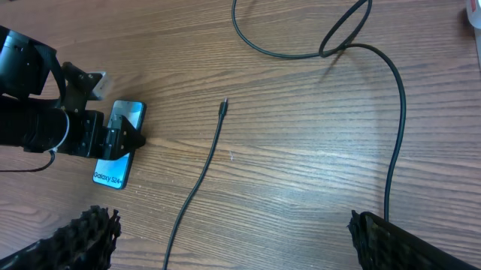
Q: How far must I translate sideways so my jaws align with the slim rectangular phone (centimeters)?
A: 22.1 to the left
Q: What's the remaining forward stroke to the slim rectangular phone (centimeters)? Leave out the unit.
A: 28.7
